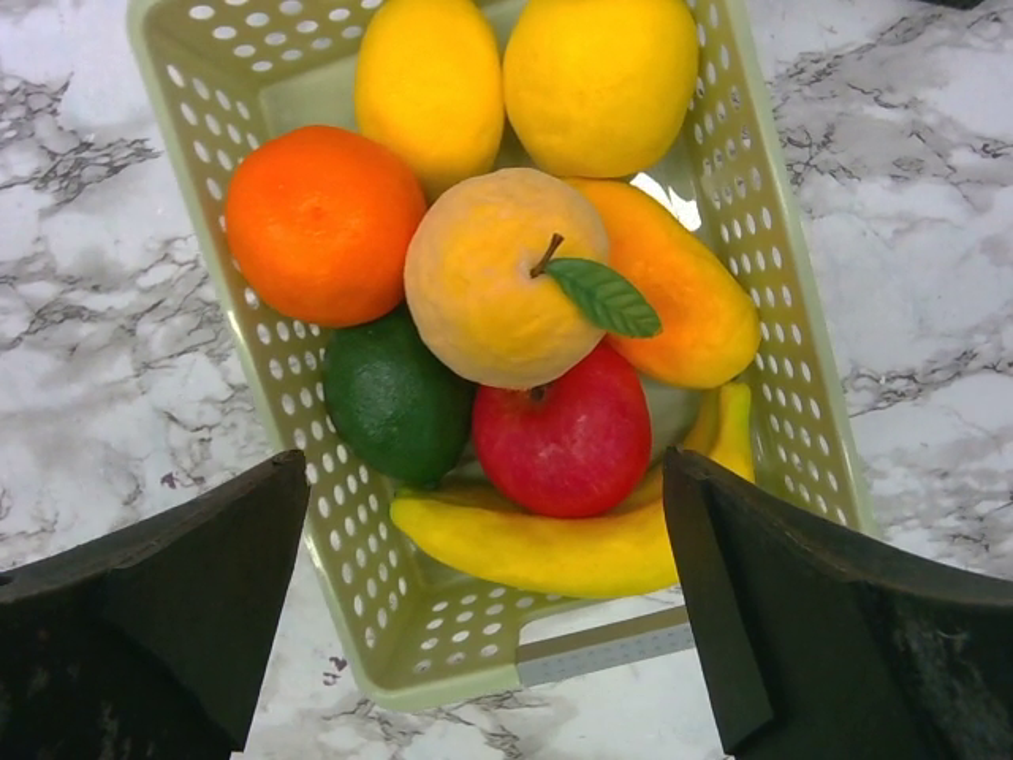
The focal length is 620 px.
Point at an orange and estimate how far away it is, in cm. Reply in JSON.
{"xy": [325, 209], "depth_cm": 21.3}
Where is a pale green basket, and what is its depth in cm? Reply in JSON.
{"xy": [241, 72], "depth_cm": 27.8}
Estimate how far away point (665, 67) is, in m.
0.222
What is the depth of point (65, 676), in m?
0.068
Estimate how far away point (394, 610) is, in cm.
28.9
